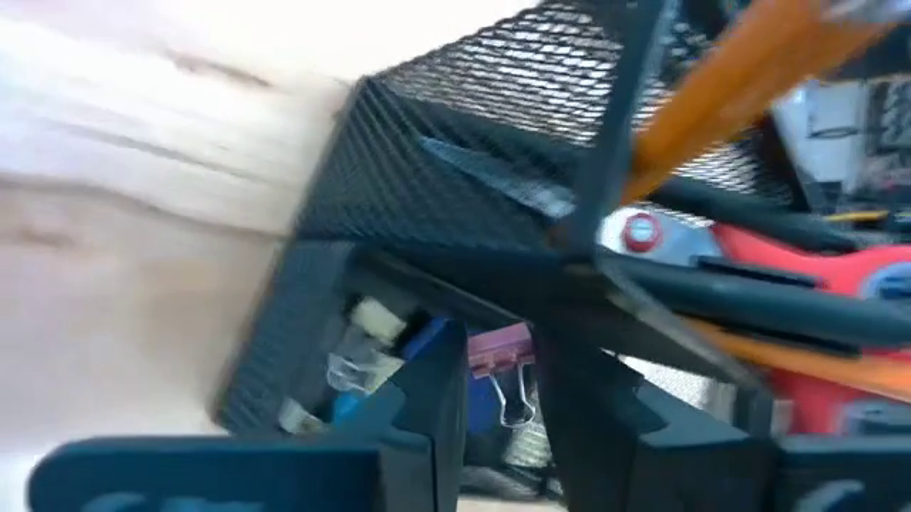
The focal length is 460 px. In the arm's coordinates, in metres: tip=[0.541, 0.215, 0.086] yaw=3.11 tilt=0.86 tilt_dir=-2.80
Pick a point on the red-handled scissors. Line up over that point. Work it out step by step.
Red-handled scissors: at (810, 260)
Where the gripper would land: (502, 340)
Error right in the image ≈ 0.053 m
Error up in the image ≈ 0.019 m
Image right, in the arm's axes = (cos(yaw), sin(yaw)) = (cos(3.11), sin(3.11)) = (-1.000, 0.032)
Image up, in the arm's axes = (-sin(yaw), cos(yaw)) = (-0.032, -1.000)
Move = error right × image right + error up × image up = 0.053 × (-1.000, 0.032) + 0.019 × (-0.032, -1.000) = (-0.054, -0.017) m
Goal = tip + move = (0.541, 0.215) + (-0.054, -0.017) = (0.487, 0.198) m
Distance to move = √((-0.054)² + (-0.017)²) = 0.057 m
Lined up to begin with (within 0.02 m)? 0.057 ≥ 0.02, so no
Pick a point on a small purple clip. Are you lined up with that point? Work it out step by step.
Small purple clip: at (497, 349)
Where the gripper would land: (502, 340)
Error right in the image ≈ -0.005 m
Error up in the image ≈ -0.001 m
Image right, in the arm's axes = (cos(yaw), sin(yaw)) = (cos(3.11), sin(3.11)) = (-1.000, 0.032)
Image up, in the arm's axes = (-sin(yaw), cos(yaw)) = (-0.032, -1.000)
Move = error right × image right + error up × image up = -0.005 × (-1.000, 0.032) + (-0.001) × (-0.032, -1.000) = (0.005, 0.001) m
Goal = tip + move = (0.541, 0.215) + (0.005, 0.001) = (0.546, 0.216) m
Distance to move = √(0.005² + 0.001²) = 0.005 m
Lined up (within 0.02 m)? 0.005 < 0.02, so yes
